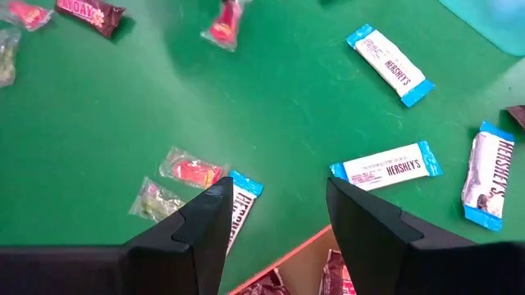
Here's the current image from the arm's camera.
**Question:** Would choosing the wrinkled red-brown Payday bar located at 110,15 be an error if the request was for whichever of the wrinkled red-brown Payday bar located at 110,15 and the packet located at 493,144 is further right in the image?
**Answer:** Yes

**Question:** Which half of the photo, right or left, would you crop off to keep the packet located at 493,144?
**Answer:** Left

